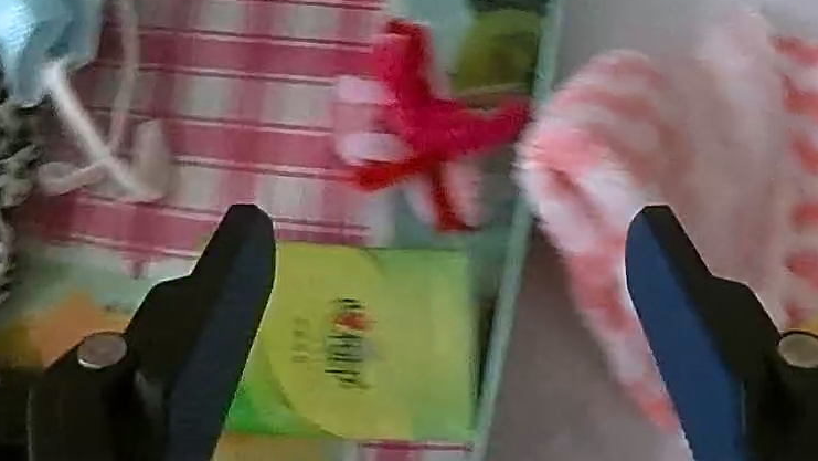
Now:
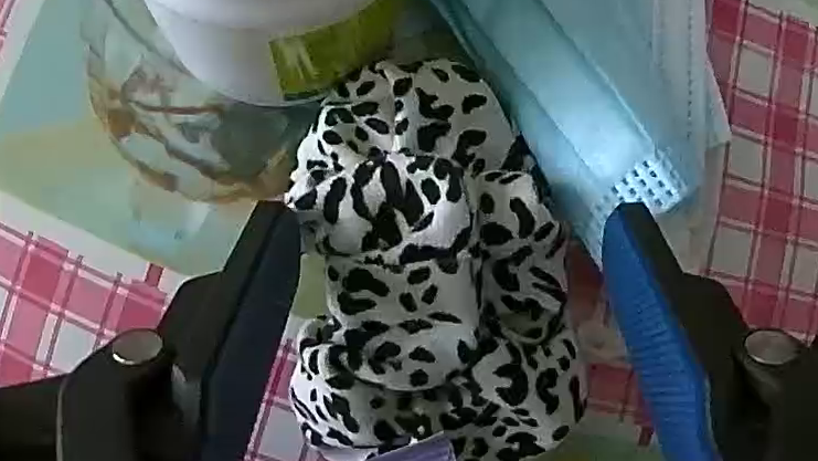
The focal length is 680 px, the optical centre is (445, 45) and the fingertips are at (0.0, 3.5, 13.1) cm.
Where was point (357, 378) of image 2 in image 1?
out of view
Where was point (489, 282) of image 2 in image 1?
out of view
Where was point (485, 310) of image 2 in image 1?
out of view
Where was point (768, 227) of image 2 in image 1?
[250, 69]
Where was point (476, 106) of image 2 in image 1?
out of view
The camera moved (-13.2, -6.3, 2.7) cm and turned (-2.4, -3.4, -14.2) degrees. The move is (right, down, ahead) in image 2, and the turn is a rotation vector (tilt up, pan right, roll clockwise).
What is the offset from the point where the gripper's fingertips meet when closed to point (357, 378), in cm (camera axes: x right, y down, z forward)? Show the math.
In image 1: out of view, so can't triangulate
Depth: about 11.4 cm
Right of the camera: about -1.6 cm
Down from the camera: about 6.1 cm
From the fingertips = (right, down, depth) - fingertips = (-1.6, 6.1, 11.4) - (0.0, 3.5, 13.1) = (-1.6, 2.6, -1.7) cm
Is that point where the fingertips would close? no
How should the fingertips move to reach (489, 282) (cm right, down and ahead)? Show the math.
In image 1: out of view, so can't triangulate
Depth: about 12.6 cm
Right of the camera: about 0.9 cm
Down from the camera: about 4.6 cm
From the fingertips = (right, down, depth) - fingertips = (0.9, 4.6, 12.6) - (0.0, 3.5, 13.1) = (0.9, 1.1, -0.5) cm
Is that point where the fingertips would close? yes
